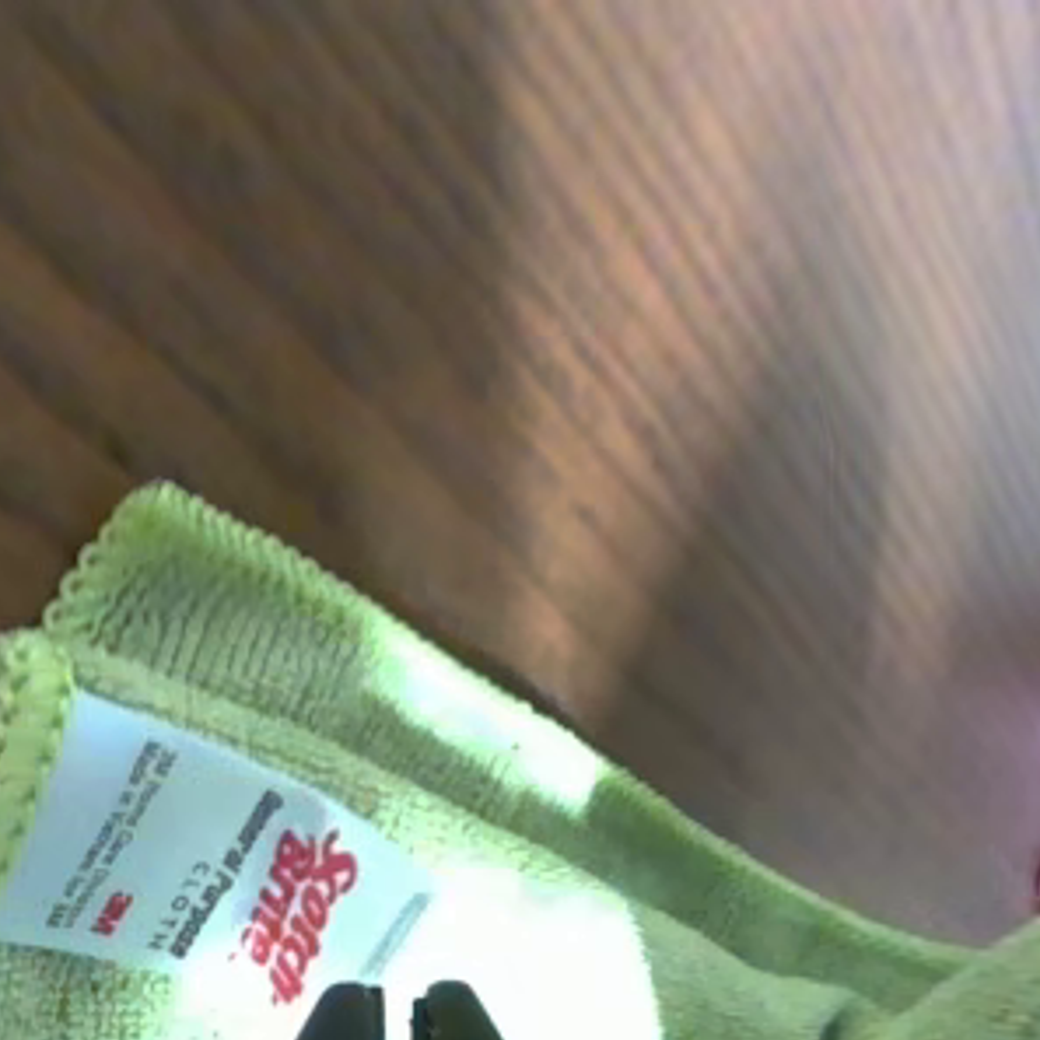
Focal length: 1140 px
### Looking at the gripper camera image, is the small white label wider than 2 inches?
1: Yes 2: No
2

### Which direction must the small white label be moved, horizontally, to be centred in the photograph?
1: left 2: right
2

